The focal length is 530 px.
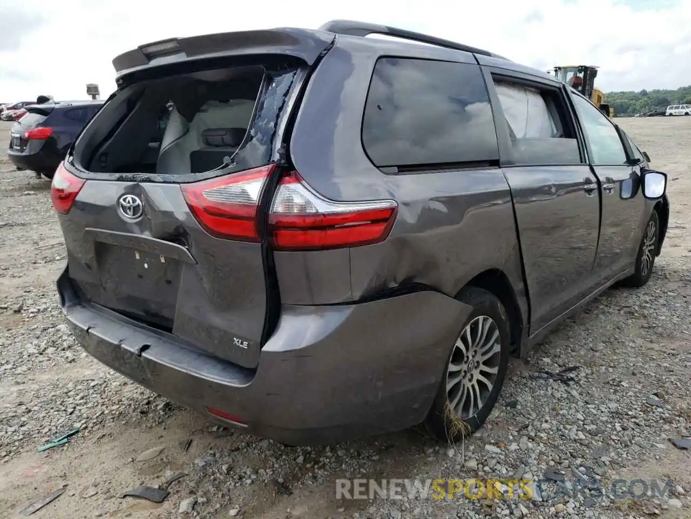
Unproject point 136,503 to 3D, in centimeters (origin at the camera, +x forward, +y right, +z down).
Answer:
(219, -87, 101)

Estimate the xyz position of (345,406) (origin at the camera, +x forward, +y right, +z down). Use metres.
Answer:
(1.87, 0.00, 0.52)

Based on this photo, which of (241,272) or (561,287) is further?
(561,287)

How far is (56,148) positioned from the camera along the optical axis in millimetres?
9789

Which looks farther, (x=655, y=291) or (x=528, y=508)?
(x=655, y=291)

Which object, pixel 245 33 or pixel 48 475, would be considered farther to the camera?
pixel 48 475

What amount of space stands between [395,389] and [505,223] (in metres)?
0.99

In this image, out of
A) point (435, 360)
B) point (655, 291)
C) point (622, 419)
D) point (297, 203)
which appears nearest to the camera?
point (297, 203)

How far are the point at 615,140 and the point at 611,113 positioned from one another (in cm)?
2301

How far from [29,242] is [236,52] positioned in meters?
5.54

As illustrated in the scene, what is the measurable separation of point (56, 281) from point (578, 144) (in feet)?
10.3

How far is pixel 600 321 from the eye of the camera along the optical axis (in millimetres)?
4055

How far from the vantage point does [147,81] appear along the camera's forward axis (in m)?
2.54

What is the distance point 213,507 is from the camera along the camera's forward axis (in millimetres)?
2156

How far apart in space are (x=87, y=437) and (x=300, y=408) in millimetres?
1466

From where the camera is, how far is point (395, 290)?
1.91 metres

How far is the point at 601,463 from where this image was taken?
2.43 meters

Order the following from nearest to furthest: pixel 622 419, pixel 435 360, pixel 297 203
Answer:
1. pixel 297 203
2. pixel 435 360
3. pixel 622 419

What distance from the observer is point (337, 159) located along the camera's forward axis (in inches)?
72.3

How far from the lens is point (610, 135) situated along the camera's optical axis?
402 centimetres

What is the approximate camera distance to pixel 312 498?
2201mm

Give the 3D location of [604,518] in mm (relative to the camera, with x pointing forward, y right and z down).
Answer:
(2098, 1031, 1031)

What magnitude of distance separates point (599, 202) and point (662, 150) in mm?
16787
